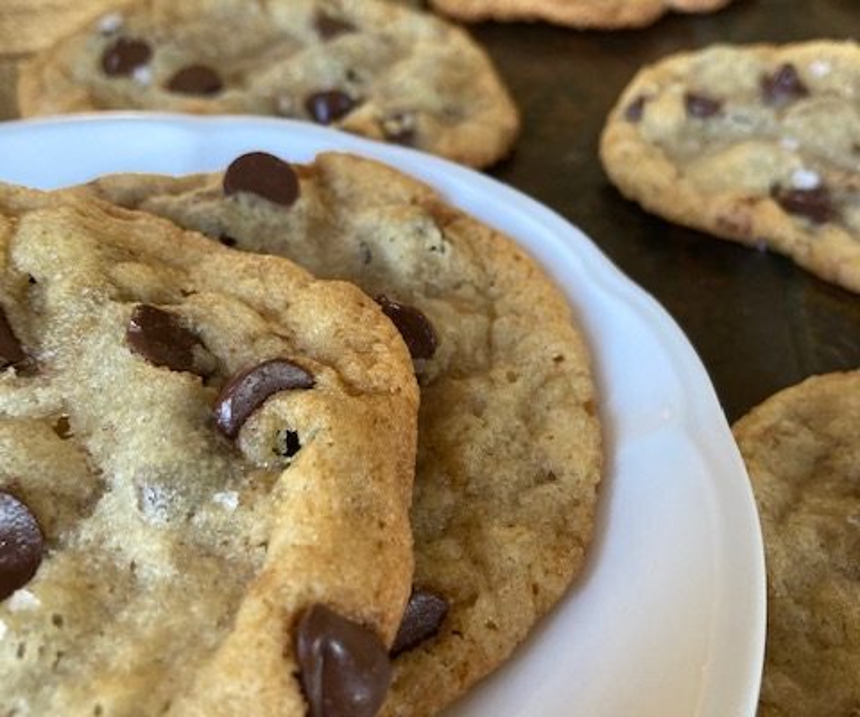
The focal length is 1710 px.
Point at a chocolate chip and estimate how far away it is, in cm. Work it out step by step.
Pixel: (257, 391)
Edge pixels: (215, 418), (300, 366)
Size in the image = sqrt((300 - 215)^2 + (418 - 366)^2) = 100 px
Physical size: about 1.0 cm
Distance = focal length * physical size / size in the image = 1710 * 1.0 / 100 = 17.1 cm
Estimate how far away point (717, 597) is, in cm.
17.8
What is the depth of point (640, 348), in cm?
20.9
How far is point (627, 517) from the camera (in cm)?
19.2
